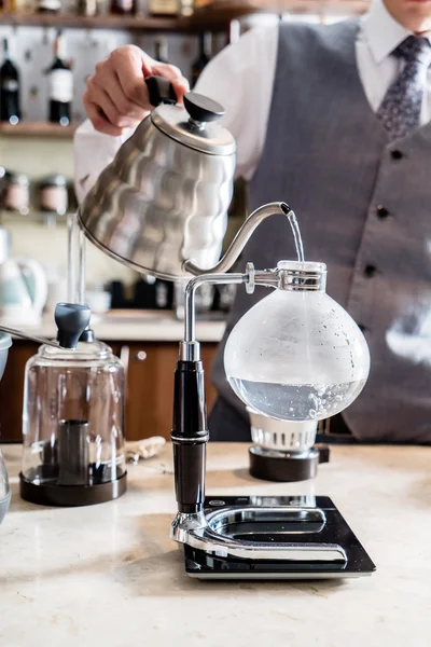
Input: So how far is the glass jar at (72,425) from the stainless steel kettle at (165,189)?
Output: Around 0.29 m.
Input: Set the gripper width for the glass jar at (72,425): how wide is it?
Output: Around 0.11 m, I'd say.
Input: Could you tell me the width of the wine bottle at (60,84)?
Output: That'd be about 0.06 m.
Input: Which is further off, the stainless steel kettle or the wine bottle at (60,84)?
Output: The farther one is the wine bottle.
